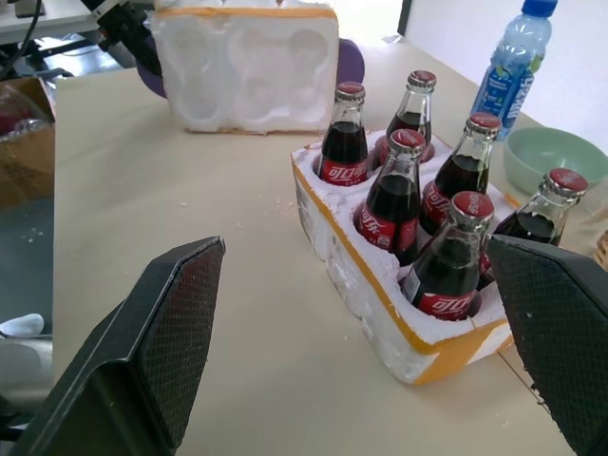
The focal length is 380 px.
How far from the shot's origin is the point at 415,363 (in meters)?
0.288

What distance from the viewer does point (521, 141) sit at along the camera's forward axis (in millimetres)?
557

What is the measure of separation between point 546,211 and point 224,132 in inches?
19.61

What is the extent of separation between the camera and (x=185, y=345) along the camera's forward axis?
0.073 metres

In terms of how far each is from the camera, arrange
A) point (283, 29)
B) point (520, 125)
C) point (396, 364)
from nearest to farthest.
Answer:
1. point (396, 364)
2. point (283, 29)
3. point (520, 125)

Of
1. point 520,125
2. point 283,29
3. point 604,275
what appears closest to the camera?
point 604,275

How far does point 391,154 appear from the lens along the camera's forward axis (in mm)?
296

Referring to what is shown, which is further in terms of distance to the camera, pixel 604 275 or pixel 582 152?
pixel 582 152

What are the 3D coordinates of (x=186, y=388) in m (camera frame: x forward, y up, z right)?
(0.073, -0.032, -0.022)

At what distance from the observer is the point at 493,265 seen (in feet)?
0.323

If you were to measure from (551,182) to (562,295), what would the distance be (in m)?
0.234

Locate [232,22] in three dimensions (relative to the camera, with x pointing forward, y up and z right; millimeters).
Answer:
(492, 272, -89)

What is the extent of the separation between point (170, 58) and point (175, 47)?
0.055ft

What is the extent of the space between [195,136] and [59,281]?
315 millimetres

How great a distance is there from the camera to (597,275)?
0.228ft

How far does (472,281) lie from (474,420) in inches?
5.54

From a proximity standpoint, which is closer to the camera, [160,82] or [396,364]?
[396,364]

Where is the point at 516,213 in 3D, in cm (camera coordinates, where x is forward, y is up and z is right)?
(29.4, 1.1, 17.1)

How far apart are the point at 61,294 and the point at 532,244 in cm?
45.4

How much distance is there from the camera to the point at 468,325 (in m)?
0.277

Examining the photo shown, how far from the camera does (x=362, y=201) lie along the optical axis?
0.372 m

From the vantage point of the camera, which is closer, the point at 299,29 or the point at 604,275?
the point at 604,275

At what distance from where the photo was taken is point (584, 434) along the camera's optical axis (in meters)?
0.065
